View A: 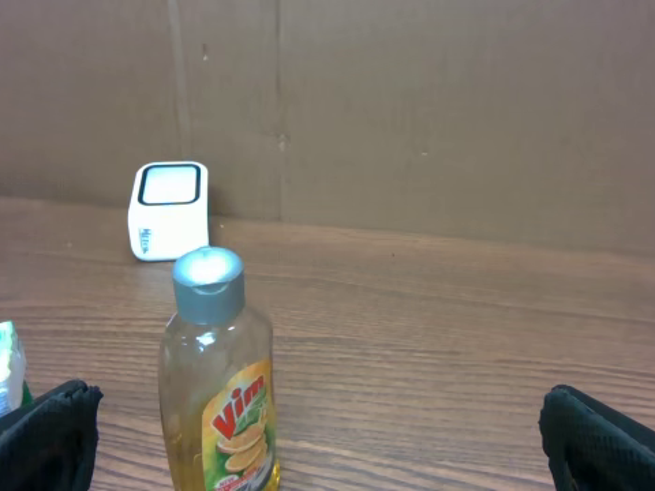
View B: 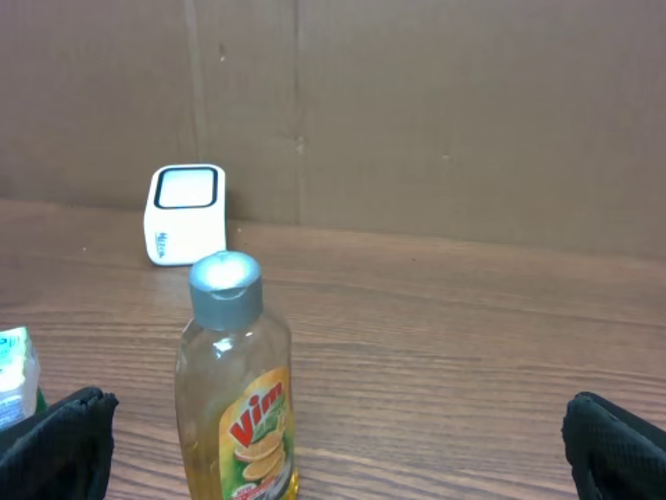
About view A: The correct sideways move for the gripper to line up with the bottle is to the left.
